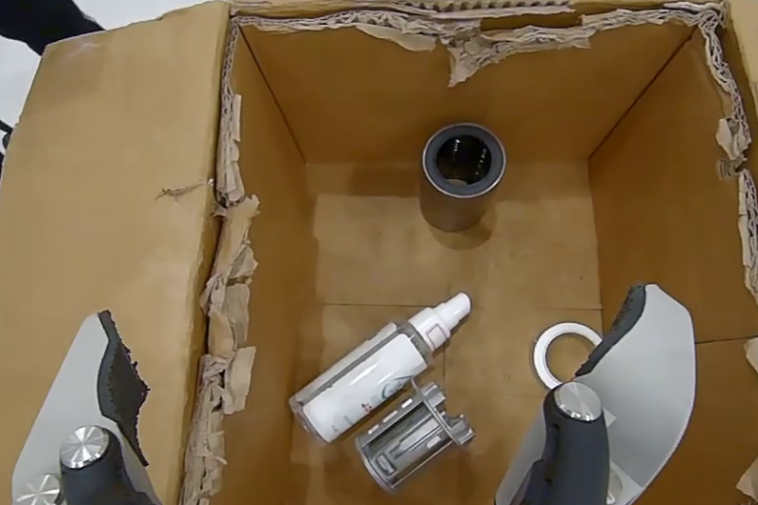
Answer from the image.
If a grasp were aimed at the exact centre of this view, on which side of the box located at x=744, y=157 would the gripper close, left or right?
left
Which side of centre, right or left, is the only one the part of the box located at x=744, y=157 is absent from?
left
